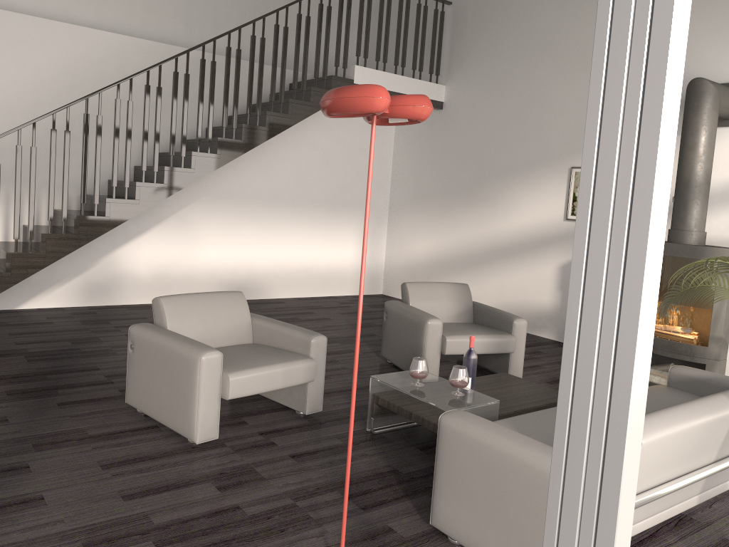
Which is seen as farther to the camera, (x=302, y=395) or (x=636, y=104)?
(x=302, y=395)

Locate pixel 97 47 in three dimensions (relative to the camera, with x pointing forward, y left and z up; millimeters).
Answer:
(6766, 2867, 2162)

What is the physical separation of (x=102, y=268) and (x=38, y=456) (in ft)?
13.6

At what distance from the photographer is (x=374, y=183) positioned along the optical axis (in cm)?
919

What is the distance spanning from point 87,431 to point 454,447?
2165mm

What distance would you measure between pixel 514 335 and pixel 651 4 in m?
4.25

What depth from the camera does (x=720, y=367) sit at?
16.8ft

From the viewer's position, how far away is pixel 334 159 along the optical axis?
8.74 metres

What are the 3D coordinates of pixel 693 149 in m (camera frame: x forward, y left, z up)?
(5.21, -2.71, 0.82)

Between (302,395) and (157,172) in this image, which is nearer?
(302,395)

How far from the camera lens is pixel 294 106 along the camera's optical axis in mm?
7156

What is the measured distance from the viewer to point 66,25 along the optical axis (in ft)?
21.6

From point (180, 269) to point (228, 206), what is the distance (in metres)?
0.98

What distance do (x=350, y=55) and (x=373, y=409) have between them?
7.29 metres

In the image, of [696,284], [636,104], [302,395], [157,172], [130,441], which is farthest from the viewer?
[157,172]

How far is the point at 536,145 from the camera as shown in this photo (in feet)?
23.9

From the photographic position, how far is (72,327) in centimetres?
598

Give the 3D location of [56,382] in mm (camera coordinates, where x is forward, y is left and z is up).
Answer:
(4360, 2128, -919)

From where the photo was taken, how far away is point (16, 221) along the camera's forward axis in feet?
18.4

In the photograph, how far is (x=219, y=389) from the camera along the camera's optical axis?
347cm

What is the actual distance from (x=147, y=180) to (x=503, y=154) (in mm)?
4139

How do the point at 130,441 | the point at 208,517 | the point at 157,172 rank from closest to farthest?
the point at 208,517 < the point at 130,441 < the point at 157,172
